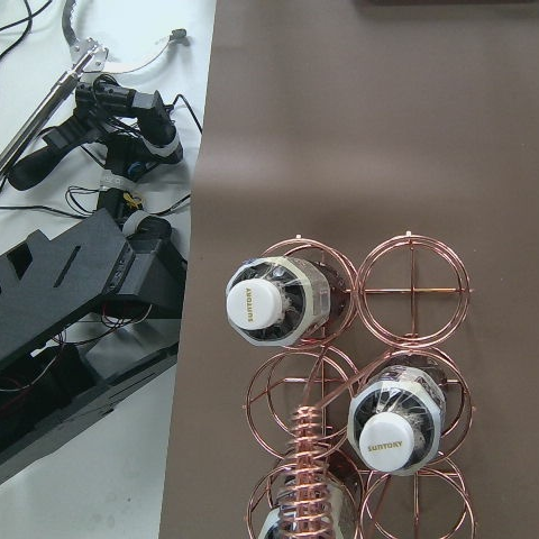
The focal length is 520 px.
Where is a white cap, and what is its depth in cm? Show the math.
Location: (387, 432)
Edge pixels: (386, 412), (386, 472)
Span in pixels = 472 - 412 = 60 px
Real span ≈ 3.2 cm
Depth = focal length * real span / span in pixels = 520 * 3.2 / 60 = 27.7 cm
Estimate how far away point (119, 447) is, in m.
0.641
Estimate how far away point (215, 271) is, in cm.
53.1
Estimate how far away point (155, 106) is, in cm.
54.1
